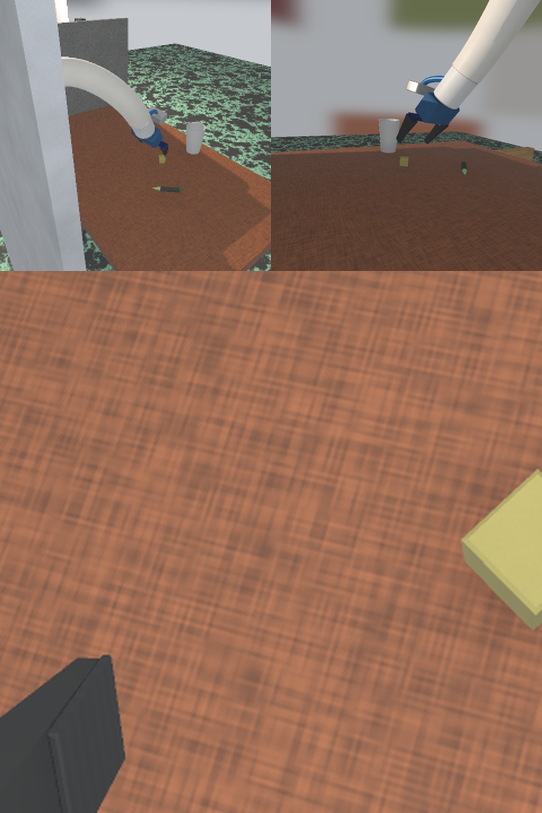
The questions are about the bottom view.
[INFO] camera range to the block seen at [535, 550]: 6.4 in
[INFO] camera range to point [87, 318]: 9.2 in
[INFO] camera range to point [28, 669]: 8.3 in
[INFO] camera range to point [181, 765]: 7.6 in
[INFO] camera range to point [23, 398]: 9.1 in
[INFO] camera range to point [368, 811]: 7.1 in
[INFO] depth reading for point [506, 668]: 7.1 in
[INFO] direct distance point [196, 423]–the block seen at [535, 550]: 3.7 in
